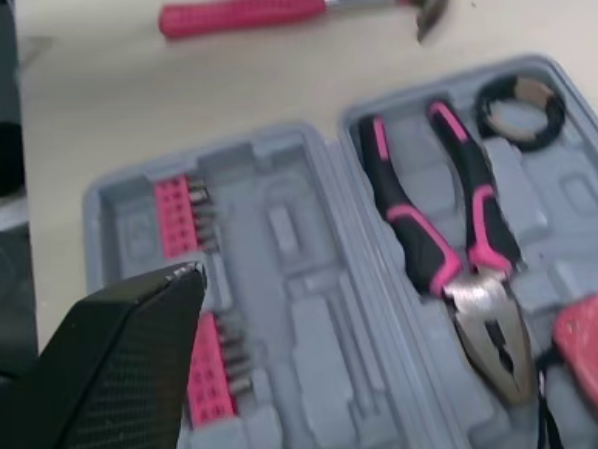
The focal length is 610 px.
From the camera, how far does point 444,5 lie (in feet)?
1.21

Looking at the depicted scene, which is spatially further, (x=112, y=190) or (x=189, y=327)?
(x=112, y=190)

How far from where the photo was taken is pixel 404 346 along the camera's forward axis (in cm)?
24.4

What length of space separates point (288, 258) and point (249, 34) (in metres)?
0.17

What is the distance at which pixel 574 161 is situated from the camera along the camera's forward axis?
28.2 cm

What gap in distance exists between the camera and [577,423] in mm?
220

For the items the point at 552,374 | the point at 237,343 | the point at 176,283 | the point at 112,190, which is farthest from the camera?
the point at 112,190

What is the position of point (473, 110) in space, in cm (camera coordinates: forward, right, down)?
(30.7, 9.0, -5.9)

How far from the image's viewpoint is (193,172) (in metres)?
0.31

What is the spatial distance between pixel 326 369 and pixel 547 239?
0.371 feet

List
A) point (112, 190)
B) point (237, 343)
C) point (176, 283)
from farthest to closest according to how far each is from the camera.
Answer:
point (112, 190), point (237, 343), point (176, 283)

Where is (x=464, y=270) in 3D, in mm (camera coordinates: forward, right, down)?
(257, 71, 20)

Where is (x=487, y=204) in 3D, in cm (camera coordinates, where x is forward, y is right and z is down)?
(26.7, 8.5, -0.9)

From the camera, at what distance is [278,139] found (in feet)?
1.03

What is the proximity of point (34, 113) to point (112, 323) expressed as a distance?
34.5 cm

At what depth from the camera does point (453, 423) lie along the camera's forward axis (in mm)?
226

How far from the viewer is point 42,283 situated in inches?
12.17

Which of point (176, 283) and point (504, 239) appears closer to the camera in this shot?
point (176, 283)

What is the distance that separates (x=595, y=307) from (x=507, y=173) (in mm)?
78

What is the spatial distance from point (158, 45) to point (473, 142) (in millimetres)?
218

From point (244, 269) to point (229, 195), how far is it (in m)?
0.04

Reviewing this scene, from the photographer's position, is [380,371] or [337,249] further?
[337,249]

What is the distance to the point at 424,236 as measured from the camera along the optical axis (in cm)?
26.1
